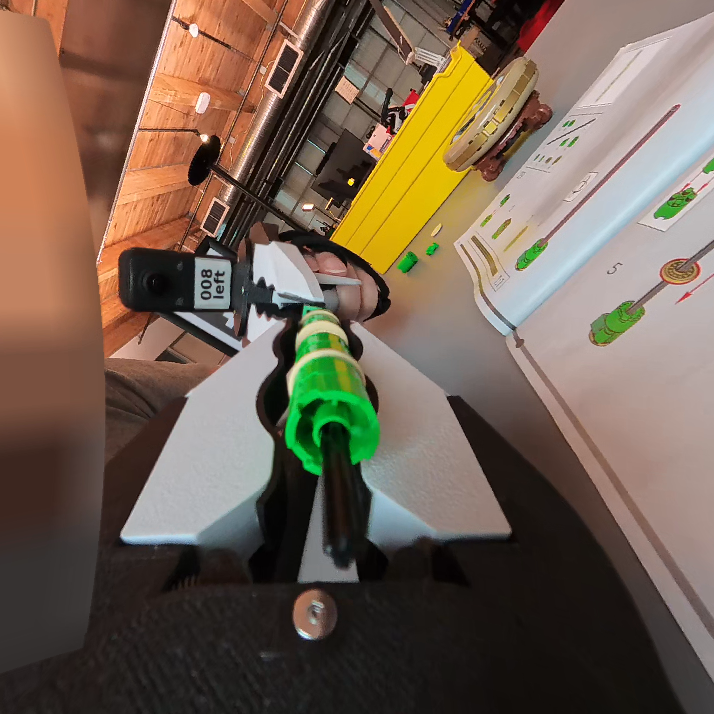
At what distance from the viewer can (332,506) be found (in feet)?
0.196

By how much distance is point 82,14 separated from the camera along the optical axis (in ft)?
7.363

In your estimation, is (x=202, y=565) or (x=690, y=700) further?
(x=690, y=700)

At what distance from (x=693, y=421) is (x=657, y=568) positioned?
4.0 cm

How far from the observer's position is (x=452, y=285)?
0.322 meters

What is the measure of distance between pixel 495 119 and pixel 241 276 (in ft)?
0.861

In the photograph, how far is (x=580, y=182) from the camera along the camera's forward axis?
209 mm

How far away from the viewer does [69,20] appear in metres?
2.260

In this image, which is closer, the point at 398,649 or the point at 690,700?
the point at 398,649

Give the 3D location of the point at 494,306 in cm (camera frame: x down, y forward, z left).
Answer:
(-2.8, 21.2, -7.3)

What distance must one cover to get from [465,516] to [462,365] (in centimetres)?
16.7

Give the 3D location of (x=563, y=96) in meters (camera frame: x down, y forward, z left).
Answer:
(-0.235, 0.354, -0.182)

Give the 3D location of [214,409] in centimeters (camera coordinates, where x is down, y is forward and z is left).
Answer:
(1.2, 8.8, 3.5)

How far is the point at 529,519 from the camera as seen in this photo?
0.070m

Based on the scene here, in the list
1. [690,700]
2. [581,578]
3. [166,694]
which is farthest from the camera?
[690,700]

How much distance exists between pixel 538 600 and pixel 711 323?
4.29 inches

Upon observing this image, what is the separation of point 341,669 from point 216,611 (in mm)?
18

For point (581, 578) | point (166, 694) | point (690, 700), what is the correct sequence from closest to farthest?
point (166, 694), point (581, 578), point (690, 700)

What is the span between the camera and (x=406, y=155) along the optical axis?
49.0 centimetres

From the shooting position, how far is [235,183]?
109.41 inches

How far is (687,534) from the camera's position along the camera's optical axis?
97 mm

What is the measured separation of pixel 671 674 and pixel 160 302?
290 millimetres
